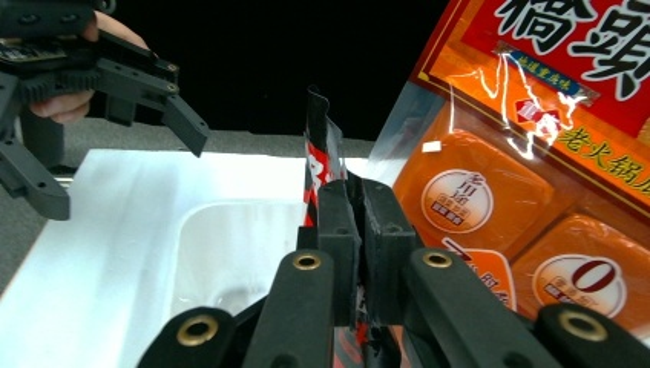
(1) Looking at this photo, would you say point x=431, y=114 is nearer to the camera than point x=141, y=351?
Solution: Yes
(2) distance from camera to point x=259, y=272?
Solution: Around 25.1 centimetres
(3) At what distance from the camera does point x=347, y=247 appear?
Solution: Around 7.7 centimetres
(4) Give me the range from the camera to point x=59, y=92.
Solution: Around 20.3 centimetres
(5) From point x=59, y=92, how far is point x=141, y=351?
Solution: Around 17.3 centimetres
